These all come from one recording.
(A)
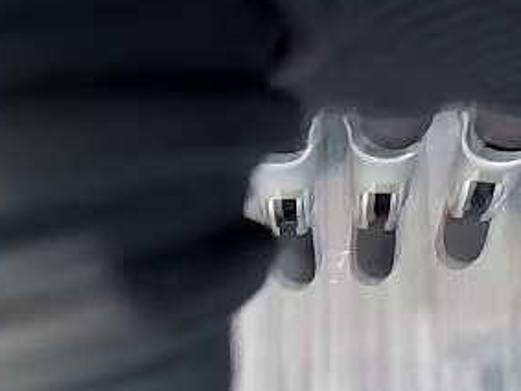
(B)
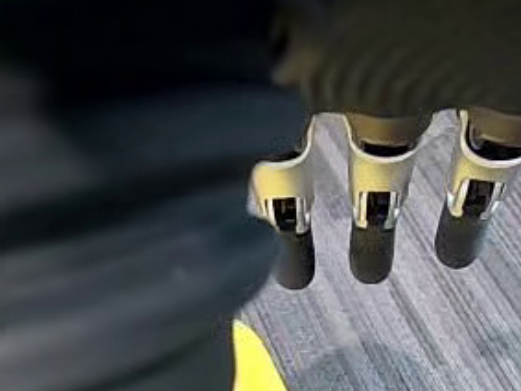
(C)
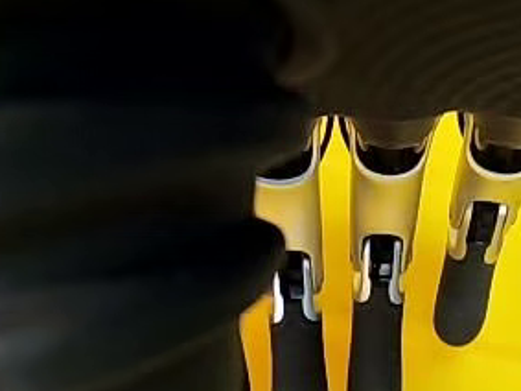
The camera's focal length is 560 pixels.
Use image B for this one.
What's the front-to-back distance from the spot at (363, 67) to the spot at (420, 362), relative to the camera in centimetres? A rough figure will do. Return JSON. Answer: {"answer_cm": 52}
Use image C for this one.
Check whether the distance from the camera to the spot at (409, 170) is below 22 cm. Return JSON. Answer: {"answer": true}
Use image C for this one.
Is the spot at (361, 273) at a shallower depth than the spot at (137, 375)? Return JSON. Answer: {"answer": false}
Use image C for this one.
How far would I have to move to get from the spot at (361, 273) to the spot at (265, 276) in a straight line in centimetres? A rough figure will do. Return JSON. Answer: {"answer_cm": 8}
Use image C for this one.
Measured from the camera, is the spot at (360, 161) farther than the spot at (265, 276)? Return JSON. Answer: {"answer": true}
